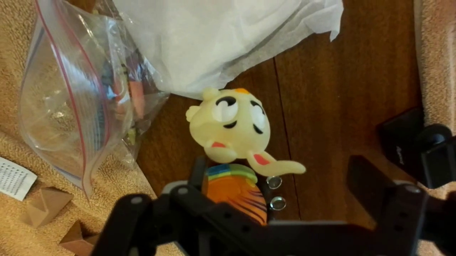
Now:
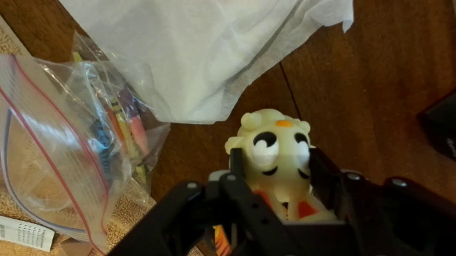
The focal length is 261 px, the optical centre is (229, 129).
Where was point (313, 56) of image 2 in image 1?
[302, 58]
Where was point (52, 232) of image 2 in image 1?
[35, 176]
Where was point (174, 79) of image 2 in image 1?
[181, 53]
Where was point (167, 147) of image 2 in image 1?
[160, 115]
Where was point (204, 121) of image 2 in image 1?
[199, 96]
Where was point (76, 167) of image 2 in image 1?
[89, 104]
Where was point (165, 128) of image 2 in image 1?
[163, 95]
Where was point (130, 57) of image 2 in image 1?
[145, 26]
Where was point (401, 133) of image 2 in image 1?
[361, 140]
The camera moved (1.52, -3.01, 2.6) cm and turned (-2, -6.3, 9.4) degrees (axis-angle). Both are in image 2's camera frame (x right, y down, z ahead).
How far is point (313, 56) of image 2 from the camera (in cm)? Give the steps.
Match in image 1: (302, 58)
Lens distortion: small
Without the rotation = (302, 58) rotated by (2, 6.3, -9.4) degrees = (321, 31)
Parallax in y = 31 - 56 = -25 px
Pixels from centre = 31 - 129 = -98 px
Depth = (focal length · move down - pixels from centre · move ahead) / parallax = (261 · (-3.01) - (-98) · 2.6) / (-25) = (-785.61 - (-254.8)) / (-25) = -530.81 / (-25) = 21.2 cm
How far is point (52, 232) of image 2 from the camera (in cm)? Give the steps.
Match in image 1: (35, 176)
Lens distortion: small
Without the rotation = (35, 176) rotated by (2, 6.3, -9.4) degrees = (86, 190)
Parallax in y = 190 - 232 = -42 px
Pixels from centre = 190 - 129 = 61 px
Depth = (focal length · move down - pixels from centre · move ahead) / parallax = (261 · (-3.01) - 61 · 2.6) / (-42) = (-785.61 - 158.6) / (-42) = -944.21 / (-42) = 22.5 cm
